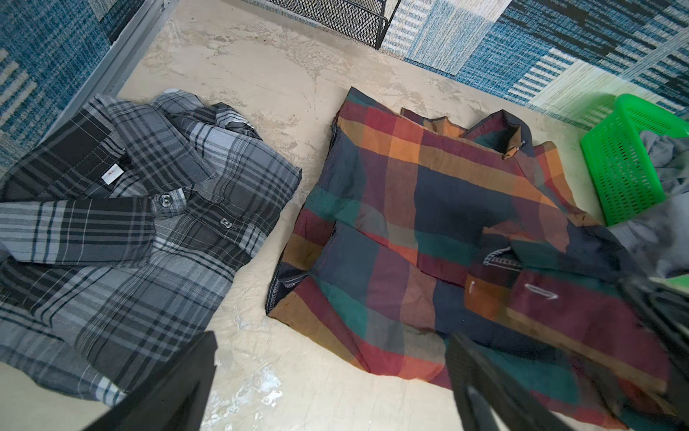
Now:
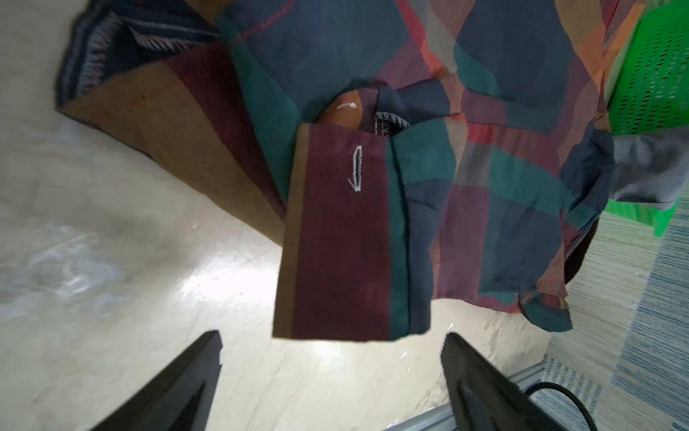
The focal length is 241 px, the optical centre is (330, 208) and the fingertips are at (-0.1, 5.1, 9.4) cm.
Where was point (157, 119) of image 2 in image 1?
[291, 310]
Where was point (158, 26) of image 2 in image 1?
[290, 281]
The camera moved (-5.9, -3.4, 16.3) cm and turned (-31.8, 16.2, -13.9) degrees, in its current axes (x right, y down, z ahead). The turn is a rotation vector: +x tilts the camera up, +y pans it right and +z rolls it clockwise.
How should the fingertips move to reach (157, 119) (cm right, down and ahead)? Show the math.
Match in image 1: (291, 310)
Lens distortion: small
Without the rotation = (291, 310) rotated by (31.8, -16.2, 13.9) degrees = (211, 152)
Disparity in x = 211 - 157 = 54 px
Pixels from centre = 211 - 330 = -119 px
Depth = (focal length * move right - pixels from centre * move ahead) / disparity = (241 * (-5.9) - (-119) * 16.3) / 54 = (-1421.9 - (-1939.7)) / 54 = 517.8 / 54 = 9.6 cm
Right of the camera ~ -6.9 cm
Down from the camera ~ -3.3 cm
Offset = (right, down, depth) - fingertips = (-6.9, -3.3, 9.6) - (-0.1, 5.1, 9.4) = (-6.8, -8.4, 0.2) cm
Between the fingers? no
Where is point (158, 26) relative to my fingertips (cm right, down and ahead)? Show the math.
Match in image 1: (290, 281)
Lens distortion: small, but non-square pixels can throw off triangulation
Depth ~ 8.5 cm
Right of the camera ~ -6.1 cm
Down from the camera ~ -6.0 cm
Offset = (right, down, depth) - fingertips = (-6.1, -6.0, 8.5) - (-0.1, 5.1, 9.4) = (-6.0, -11.1, -0.9) cm
Between the fingers? no
